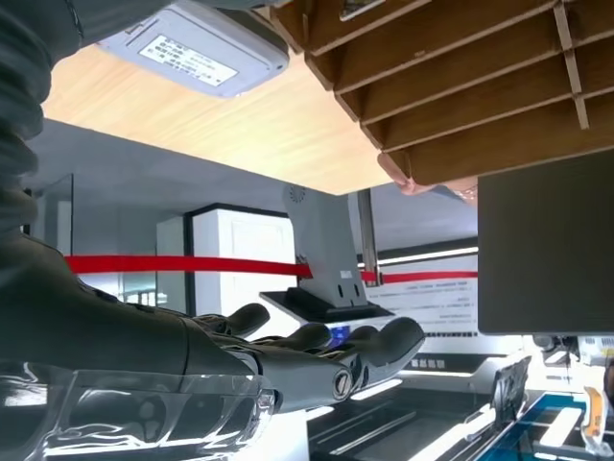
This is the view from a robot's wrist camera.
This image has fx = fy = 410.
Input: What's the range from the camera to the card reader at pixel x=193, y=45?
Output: 11.2 in
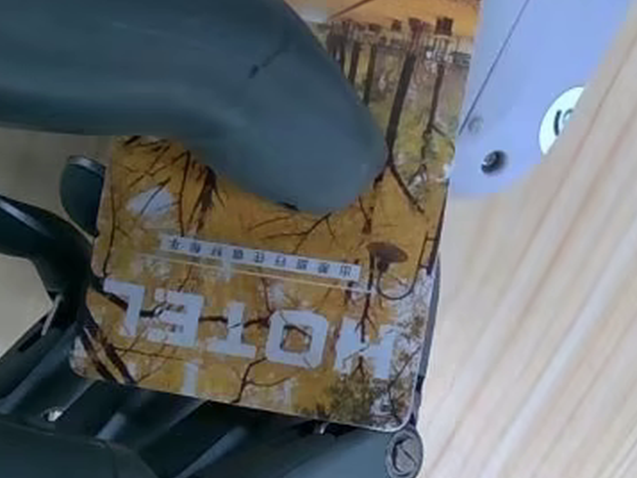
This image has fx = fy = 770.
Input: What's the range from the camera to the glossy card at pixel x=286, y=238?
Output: 4.8 in
